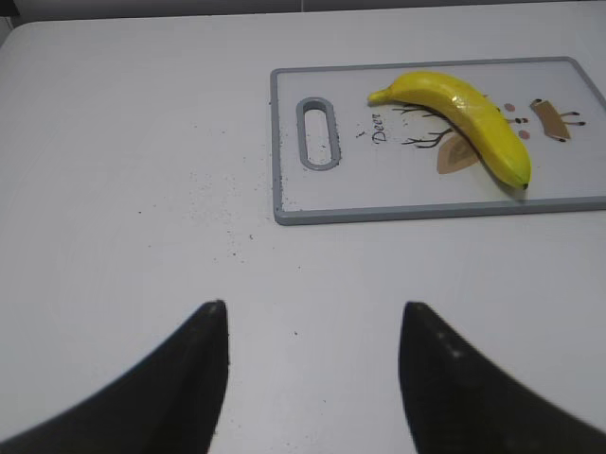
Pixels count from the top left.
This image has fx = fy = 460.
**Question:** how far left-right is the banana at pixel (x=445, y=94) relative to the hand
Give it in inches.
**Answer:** Roughly 5.3 inches to the right.

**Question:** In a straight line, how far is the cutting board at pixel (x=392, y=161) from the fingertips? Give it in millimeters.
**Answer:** approx 353 millimeters

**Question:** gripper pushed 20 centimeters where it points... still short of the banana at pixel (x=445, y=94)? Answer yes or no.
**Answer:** Yes.

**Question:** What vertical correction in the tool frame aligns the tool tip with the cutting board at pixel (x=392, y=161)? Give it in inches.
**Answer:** Shift 1.5 inches down.

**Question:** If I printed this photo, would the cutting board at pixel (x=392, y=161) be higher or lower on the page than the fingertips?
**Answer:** In the photo, the cutting board at pixel (x=392, y=161) appears higher than the fingertips.

